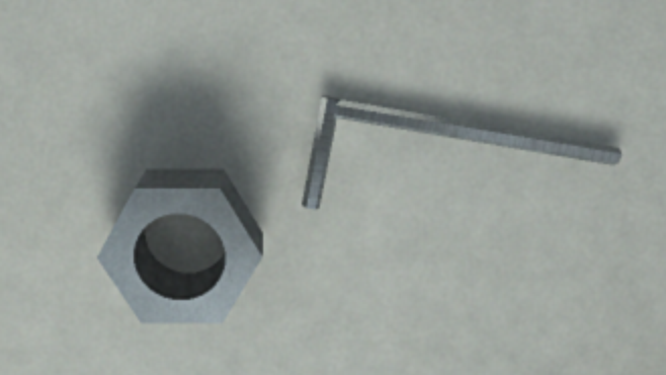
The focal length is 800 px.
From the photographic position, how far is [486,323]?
246mm

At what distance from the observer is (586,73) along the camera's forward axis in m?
0.23

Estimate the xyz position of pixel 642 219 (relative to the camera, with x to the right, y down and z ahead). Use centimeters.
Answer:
(9.0, 1.0, 24.0)

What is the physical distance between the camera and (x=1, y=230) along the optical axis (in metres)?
0.23

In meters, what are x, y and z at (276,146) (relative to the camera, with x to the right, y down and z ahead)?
(-0.016, -0.011, 0.226)

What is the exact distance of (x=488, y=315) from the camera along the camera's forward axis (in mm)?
245

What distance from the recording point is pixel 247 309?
23.9 cm

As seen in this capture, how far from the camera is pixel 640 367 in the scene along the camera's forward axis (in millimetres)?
254

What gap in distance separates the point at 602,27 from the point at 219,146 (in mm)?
110

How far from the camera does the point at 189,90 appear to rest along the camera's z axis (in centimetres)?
22.0

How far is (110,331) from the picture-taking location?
0.24 meters

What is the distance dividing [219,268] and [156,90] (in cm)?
5.3
